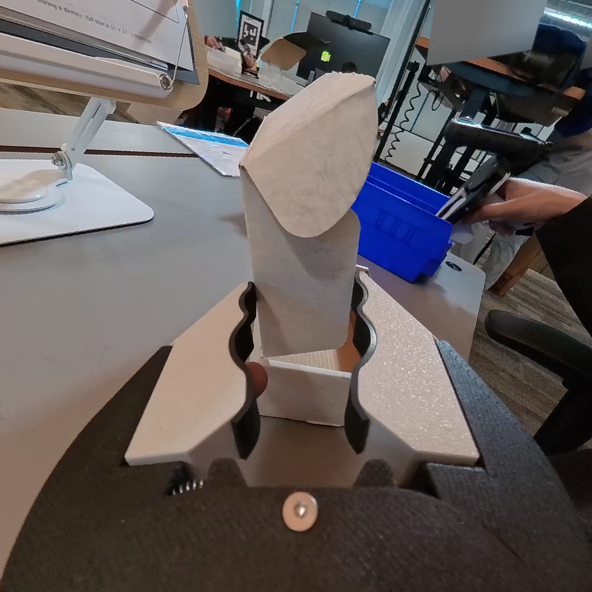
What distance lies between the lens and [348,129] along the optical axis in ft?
0.313

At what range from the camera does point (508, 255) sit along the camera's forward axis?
1.966 meters

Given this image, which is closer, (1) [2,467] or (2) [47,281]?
(1) [2,467]

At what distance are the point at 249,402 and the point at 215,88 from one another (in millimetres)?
2976

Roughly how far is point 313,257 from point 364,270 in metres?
0.245

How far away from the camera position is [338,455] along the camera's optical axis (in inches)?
7.55

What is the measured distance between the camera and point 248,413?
0.071 metres

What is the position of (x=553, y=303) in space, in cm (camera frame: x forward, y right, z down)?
(291.7, 262.8, 8.9)

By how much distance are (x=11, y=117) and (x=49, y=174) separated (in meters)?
0.230

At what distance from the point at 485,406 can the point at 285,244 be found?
0.087 metres

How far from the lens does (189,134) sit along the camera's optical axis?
70.4 cm

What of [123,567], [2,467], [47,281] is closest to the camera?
[123,567]

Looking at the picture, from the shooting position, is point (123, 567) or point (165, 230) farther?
point (165, 230)

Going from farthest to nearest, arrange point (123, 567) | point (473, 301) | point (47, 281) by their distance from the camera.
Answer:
point (473, 301) > point (47, 281) > point (123, 567)

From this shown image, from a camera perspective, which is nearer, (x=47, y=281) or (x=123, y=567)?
(x=123, y=567)

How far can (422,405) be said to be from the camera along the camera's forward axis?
0.071 meters

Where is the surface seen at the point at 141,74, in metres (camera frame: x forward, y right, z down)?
(0.253, -0.124, -0.178)

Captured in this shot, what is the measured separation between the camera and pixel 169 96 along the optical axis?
300 millimetres

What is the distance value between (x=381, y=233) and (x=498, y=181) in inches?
6.54

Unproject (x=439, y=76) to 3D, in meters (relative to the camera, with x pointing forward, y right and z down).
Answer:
(1.628, 0.778, -1.174)

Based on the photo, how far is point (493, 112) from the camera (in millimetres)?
1819

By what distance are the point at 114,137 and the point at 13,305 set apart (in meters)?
0.453

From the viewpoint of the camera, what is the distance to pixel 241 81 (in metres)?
2.109
